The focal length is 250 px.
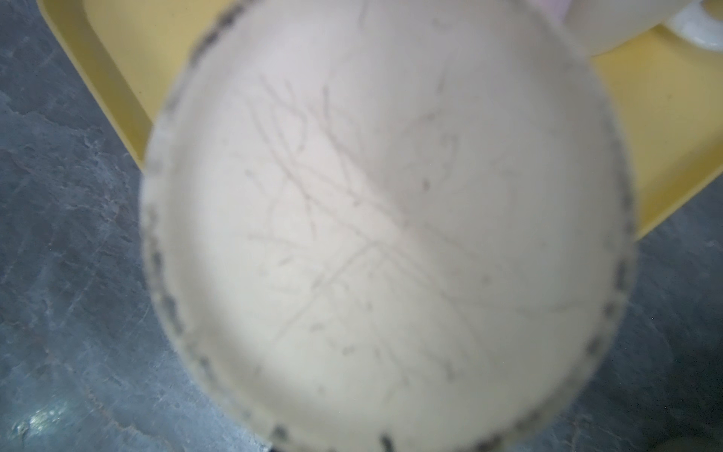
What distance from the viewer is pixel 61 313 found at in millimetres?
125

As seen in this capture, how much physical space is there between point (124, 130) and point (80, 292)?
79mm

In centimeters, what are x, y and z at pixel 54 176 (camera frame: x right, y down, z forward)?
(-15.2, -2.3, 12.8)

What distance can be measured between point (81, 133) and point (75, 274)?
0.220ft

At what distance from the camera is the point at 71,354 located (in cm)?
12.5

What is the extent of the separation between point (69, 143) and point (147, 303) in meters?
0.09

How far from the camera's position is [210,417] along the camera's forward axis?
126 mm

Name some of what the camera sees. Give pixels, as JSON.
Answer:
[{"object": "upside-down speckled mug", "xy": [383, 234]}]

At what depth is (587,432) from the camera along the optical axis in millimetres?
132

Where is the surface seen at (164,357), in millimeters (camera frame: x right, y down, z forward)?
(-94, 62, 126)

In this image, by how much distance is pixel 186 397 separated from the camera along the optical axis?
0.413ft

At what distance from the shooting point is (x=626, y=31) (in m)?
0.12

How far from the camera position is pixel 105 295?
0.415 feet

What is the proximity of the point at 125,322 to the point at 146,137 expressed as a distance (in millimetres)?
87

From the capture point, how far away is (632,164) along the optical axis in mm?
134
